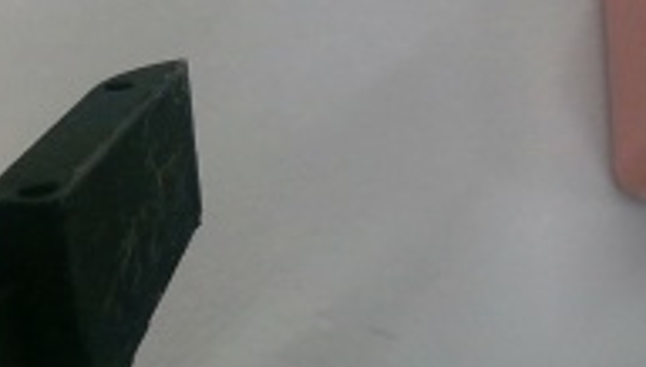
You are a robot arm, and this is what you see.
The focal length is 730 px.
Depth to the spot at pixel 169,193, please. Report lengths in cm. 10.3 centimetres
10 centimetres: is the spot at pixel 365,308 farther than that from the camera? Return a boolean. true
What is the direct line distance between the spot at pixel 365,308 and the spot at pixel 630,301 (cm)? 6.9 centimetres
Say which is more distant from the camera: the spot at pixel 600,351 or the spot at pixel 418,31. the spot at pixel 418,31
